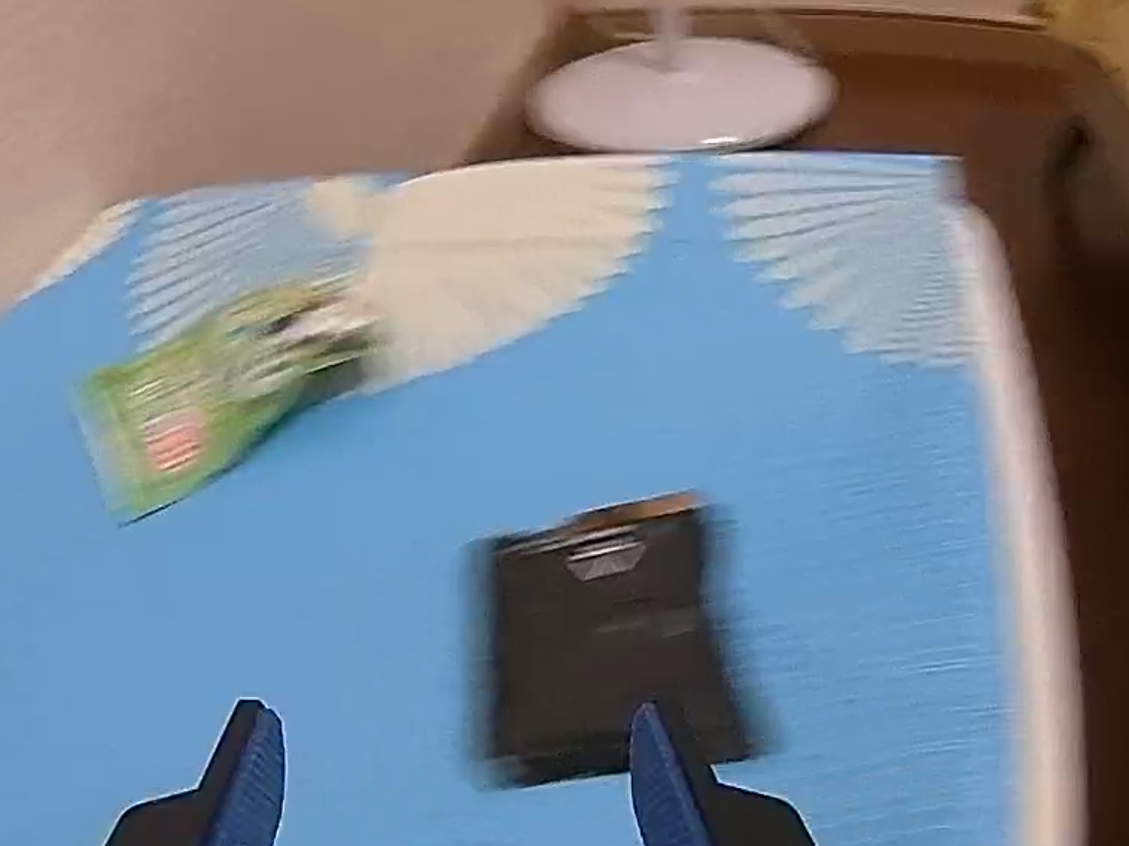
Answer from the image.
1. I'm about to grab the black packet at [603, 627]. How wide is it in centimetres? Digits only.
6.7
